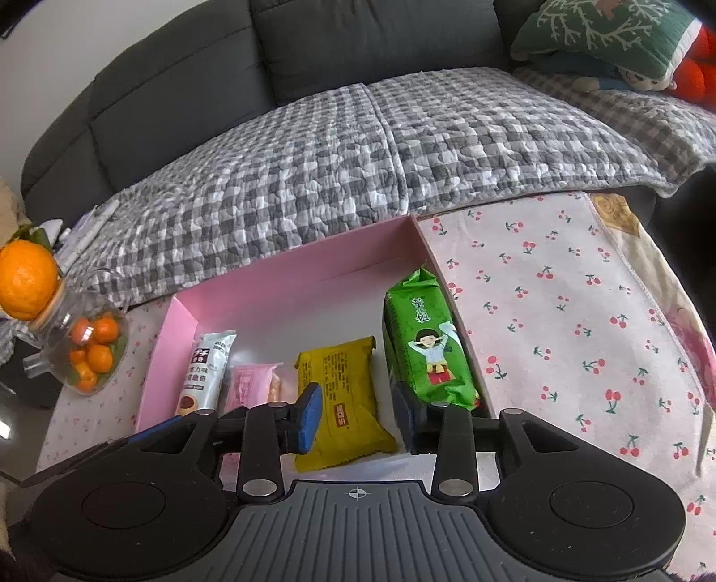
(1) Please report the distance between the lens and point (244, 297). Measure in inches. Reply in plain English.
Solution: It's 12.6 in away.
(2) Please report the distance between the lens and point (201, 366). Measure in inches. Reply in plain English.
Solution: It's 10.0 in away.
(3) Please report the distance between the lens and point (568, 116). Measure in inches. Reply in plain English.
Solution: It's 12.7 in away.
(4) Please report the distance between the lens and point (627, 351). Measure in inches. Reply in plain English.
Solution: It's 7.4 in away.
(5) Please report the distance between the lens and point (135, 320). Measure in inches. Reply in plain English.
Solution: It's 15.3 in away.
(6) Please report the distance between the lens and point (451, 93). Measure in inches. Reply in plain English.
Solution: It's 18.4 in away.
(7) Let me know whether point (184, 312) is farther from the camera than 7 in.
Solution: yes
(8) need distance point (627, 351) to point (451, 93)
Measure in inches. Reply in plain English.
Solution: My estimate is 19.3 in.
